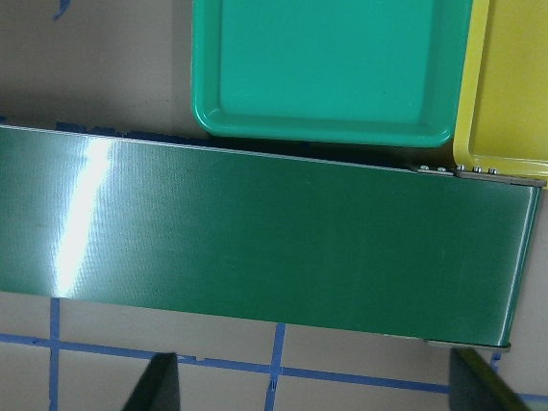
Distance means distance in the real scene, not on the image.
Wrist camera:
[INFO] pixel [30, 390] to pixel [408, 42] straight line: 555mm.
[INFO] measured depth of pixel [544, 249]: 460mm.
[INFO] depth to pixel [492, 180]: 377mm.
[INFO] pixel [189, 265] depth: 403mm.
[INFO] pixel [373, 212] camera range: 386mm.
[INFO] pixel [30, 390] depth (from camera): 513mm.
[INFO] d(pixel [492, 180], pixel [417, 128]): 88mm.
